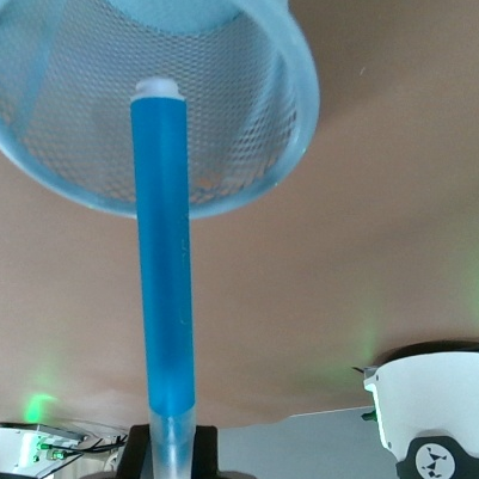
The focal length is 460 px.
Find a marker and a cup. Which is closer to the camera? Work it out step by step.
Marker: at (164, 256), depth ≈ 13.3 cm
Cup: at (231, 112), depth ≈ 16.4 cm
Depths: 13.3 < 16.4
Answer: marker
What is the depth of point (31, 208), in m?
0.326
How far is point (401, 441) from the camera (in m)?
0.498
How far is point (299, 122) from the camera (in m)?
0.120
